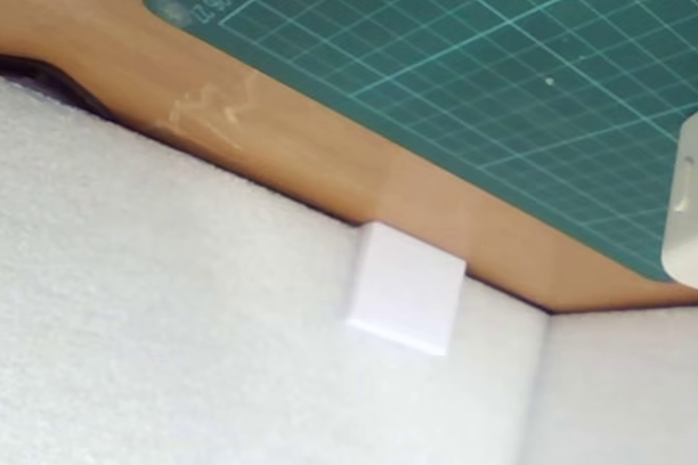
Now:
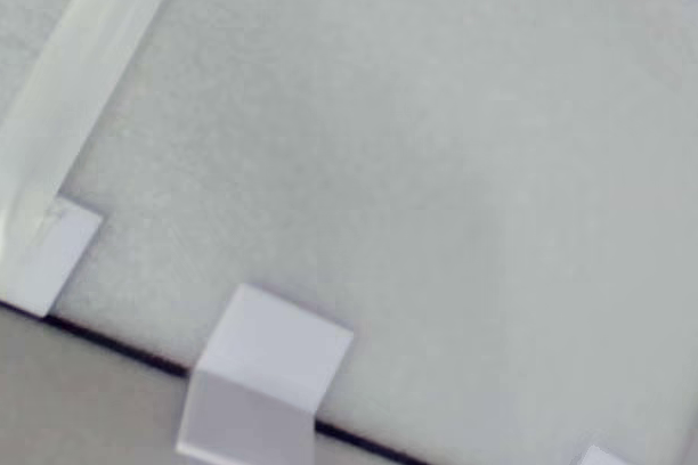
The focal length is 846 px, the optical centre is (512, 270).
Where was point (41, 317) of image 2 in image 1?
out of view
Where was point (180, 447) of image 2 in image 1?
out of view
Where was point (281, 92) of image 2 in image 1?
out of view
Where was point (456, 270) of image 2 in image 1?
out of view
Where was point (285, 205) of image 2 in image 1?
out of view
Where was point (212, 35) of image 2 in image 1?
out of view
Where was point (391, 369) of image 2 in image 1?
out of view
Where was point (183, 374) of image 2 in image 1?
out of view
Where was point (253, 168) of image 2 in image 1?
out of view
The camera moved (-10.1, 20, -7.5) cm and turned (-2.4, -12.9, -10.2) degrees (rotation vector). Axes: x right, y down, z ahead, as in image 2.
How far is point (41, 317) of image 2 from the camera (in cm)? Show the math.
In image 1: out of view, so can't triangulate
Depth by eye ≈ 43.1 cm
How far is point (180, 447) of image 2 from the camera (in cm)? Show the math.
In image 1: out of view, so can't triangulate
Depth by eye ≈ 41.5 cm
